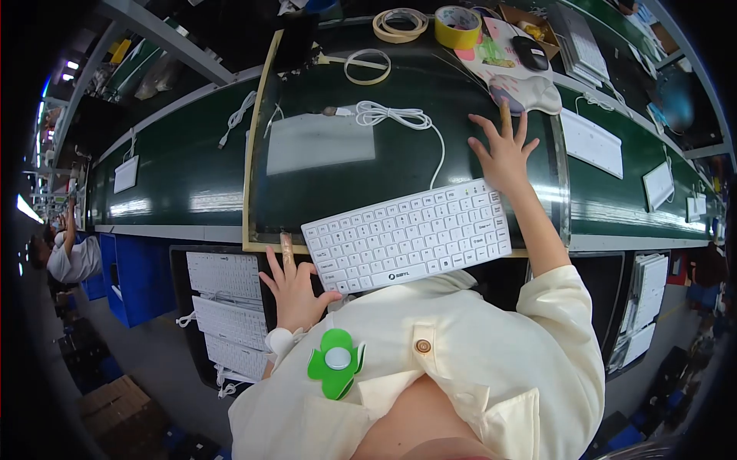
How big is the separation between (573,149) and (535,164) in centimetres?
22.7

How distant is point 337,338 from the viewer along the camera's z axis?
0.218 metres

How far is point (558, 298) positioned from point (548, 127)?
0.313 m

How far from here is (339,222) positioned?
13.28 inches

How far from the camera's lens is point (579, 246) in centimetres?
41.6

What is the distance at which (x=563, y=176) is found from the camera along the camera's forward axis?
330 mm

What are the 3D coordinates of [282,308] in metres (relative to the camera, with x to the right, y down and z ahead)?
(-0.140, 0.108, 0.305)

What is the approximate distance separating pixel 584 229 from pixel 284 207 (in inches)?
25.55

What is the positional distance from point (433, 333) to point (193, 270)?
69.9cm

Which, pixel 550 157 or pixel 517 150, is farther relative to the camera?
pixel 550 157

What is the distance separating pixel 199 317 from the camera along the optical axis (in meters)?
0.548

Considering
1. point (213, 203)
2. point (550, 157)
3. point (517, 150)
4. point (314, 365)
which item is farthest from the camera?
point (213, 203)

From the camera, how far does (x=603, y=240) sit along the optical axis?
407mm

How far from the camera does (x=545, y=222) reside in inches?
11.01

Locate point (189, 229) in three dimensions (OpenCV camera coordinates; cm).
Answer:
(-53.3, -1.0, 50.3)

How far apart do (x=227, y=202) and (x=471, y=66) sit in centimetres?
60.1

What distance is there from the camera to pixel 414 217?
33.0 centimetres

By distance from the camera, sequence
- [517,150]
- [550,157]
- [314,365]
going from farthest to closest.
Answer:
[550,157] → [517,150] → [314,365]

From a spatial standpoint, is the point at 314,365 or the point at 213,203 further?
the point at 213,203

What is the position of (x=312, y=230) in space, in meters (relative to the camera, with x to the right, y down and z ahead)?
(-0.101, -0.005, 0.342)

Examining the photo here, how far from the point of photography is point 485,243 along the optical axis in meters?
0.329

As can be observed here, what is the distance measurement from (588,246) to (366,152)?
1.869 feet
